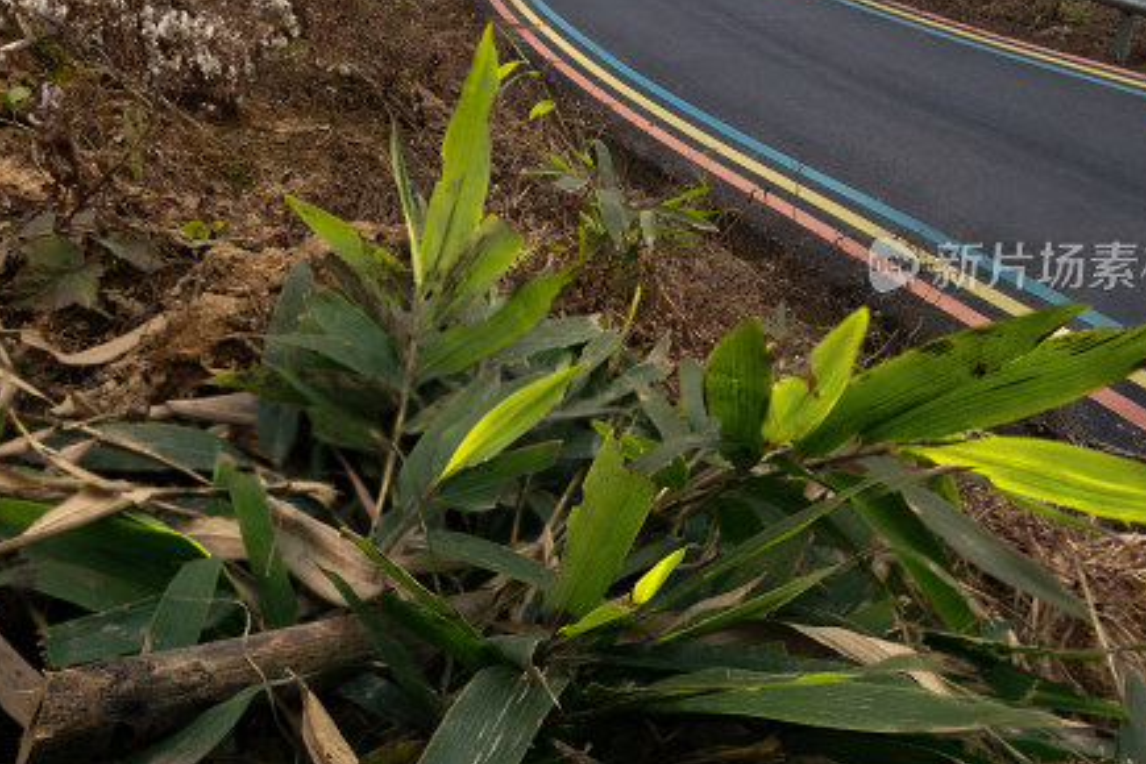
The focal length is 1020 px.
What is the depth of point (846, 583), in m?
0.482
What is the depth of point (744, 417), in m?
0.468
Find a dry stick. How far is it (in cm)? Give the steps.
Position in the image: (172, 688)
Endpoints: (25, 738), (362, 628)
Span in pixels = √((362 - 25)² + (738 - 628)²) = 354 px
Actual span ≈ 13.5 cm
Depth = focal length × actual span / span in pixels = 1020 × 13.5 / 354 = 38.9 cm
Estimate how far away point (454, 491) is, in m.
0.482
